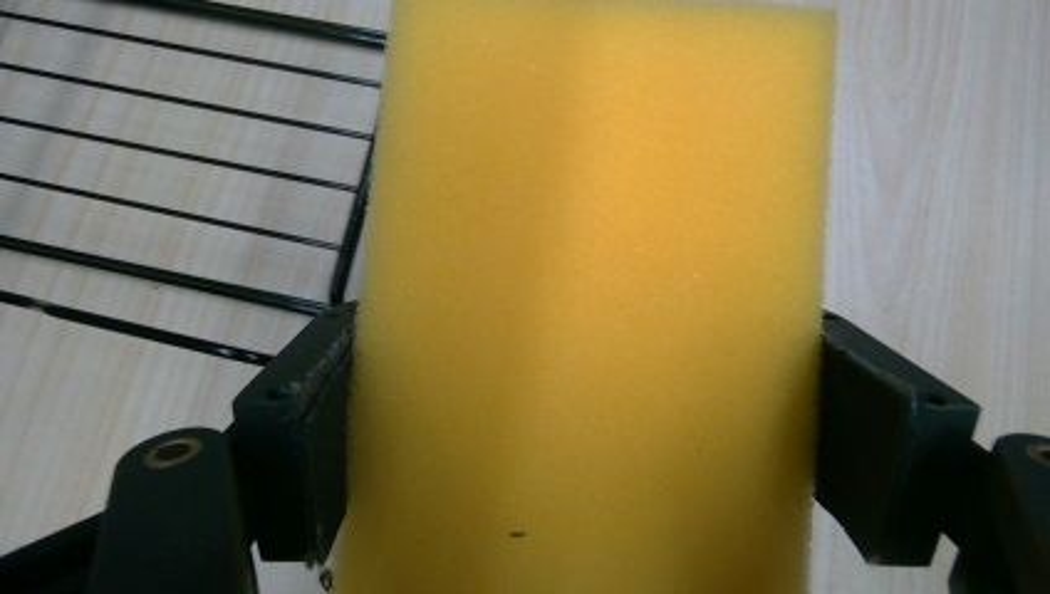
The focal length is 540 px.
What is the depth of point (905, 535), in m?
0.070
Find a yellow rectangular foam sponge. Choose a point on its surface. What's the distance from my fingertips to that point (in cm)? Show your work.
Where the fingertips would meet: at (571, 332), depth ≈ 11.4 cm
Yellow rectangular foam sponge: at (588, 318), depth ≈ 7.3 cm
Ahead = object depth - fingertip depth = 7.3 - 11.4 = -4.1 cm
Right of the fingertips ≈ -0.1 cm
Down from the fingertips ≈ -0.5 cm
Distance = √(ahead² + right² + down²) = √((-4.1)² + (-0.1)² + (-0.5)²) = 4.1 cm
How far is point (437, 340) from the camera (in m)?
0.074
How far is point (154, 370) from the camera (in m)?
0.182
